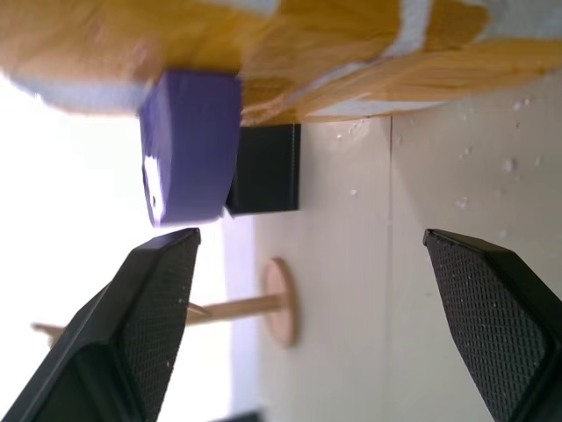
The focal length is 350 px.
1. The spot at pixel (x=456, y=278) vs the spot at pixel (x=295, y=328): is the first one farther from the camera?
nope
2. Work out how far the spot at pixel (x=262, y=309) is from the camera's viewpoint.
approximately 48.5 cm
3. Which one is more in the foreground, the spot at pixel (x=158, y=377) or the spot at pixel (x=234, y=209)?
the spot at pixel (x=158, y=377)
